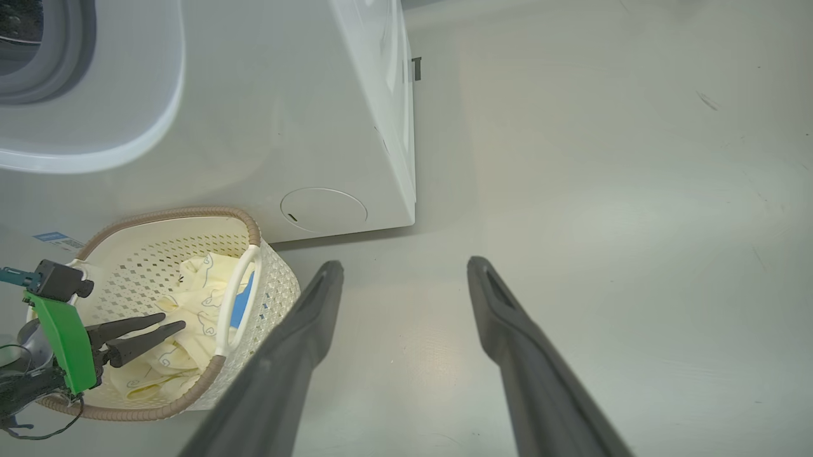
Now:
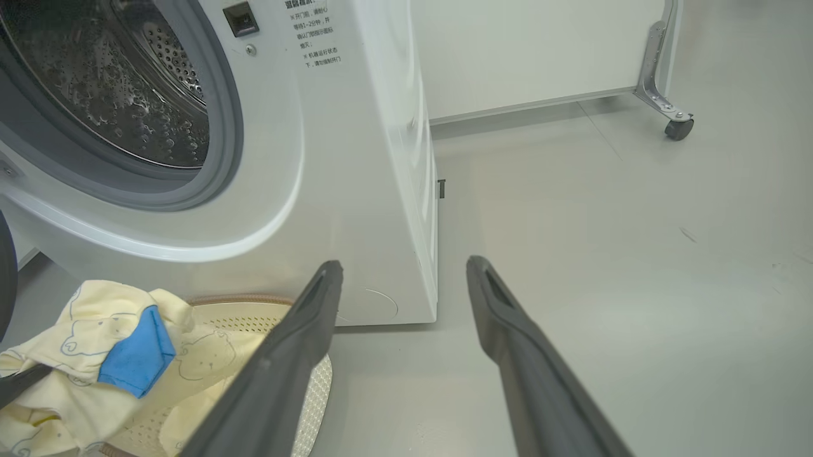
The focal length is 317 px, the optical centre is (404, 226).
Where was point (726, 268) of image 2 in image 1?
[750, 144]
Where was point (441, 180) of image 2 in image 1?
[415, 58]
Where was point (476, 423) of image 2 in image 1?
[463, 330]
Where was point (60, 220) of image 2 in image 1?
out of view
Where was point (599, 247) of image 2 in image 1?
[605, 127]
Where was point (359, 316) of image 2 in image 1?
[324, 225]
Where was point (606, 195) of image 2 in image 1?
[614, 66]
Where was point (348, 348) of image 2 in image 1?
[316, 262]
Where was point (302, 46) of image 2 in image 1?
out of view
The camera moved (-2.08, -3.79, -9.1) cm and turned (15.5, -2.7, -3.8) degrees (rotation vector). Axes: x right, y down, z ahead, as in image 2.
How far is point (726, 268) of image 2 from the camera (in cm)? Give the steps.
Match in image 1: (750, 144)
Lens distortion: too large to triangulate
Estimated depth ≈ 49.9 cm
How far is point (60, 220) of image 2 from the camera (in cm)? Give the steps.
Match in image 1: out of view, so can't triangulate
Estimated depth ≈ 41.5 cm
